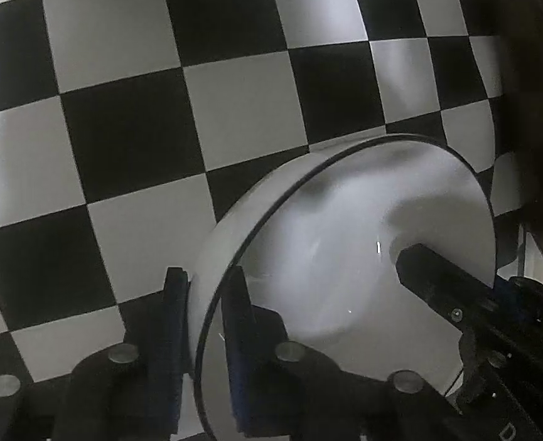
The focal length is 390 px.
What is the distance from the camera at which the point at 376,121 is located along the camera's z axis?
173 mm

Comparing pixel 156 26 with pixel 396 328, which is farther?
pixel 396 328

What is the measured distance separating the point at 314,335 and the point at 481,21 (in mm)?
217

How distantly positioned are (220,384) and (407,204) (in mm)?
93

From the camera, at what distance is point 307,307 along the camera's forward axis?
0.159 meters

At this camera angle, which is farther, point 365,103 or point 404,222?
point 365,103

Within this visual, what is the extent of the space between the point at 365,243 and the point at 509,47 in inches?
6.38

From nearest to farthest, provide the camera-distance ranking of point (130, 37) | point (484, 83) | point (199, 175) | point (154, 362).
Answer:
1. point (154, 362)
2. point (130, 37)
3. point (199, 175)
4. point (484, 83)

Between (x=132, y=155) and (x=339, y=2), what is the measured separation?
11.5cm

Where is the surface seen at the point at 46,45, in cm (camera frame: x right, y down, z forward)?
(-7.6, -6.0, 10.6)

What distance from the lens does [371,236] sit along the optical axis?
0.153 metres

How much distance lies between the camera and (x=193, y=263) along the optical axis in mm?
146

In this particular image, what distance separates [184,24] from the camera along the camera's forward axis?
126 mm

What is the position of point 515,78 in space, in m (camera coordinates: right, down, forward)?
(0.156, -0.080, 0.192)

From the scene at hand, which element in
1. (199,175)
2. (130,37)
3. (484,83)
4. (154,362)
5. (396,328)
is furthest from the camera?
(484,83)

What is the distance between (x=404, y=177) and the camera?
0.441 feet

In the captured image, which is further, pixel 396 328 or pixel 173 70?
pixel 396 328

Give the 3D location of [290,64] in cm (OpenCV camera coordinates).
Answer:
(0.9, -6.3, 14.8)

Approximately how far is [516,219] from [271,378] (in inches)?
9.95

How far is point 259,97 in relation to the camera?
0.145m

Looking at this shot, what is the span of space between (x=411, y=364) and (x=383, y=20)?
6.34 inches

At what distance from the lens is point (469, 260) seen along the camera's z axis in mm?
136

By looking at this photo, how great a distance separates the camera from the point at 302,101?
0.154m
